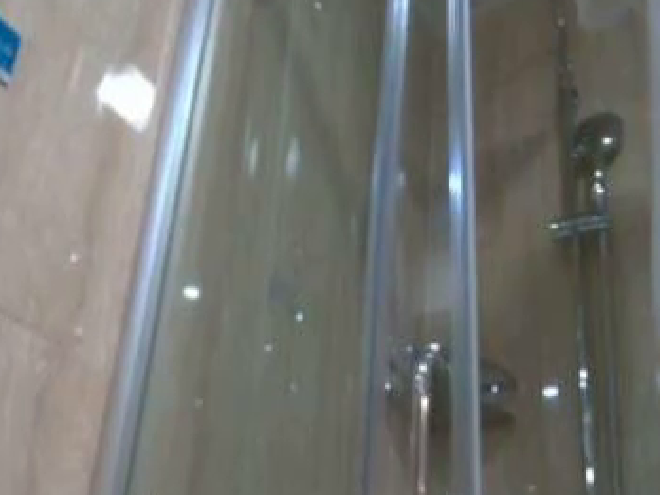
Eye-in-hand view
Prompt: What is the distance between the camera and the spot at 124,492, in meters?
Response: 0.731m

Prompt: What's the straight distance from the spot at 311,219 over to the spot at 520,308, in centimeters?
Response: 87.9cm

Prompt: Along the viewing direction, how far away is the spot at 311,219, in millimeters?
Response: 741mm

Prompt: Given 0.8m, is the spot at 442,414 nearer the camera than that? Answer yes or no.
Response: yes

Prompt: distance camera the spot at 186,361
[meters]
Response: 0.765m

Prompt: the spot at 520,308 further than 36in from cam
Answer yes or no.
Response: yes

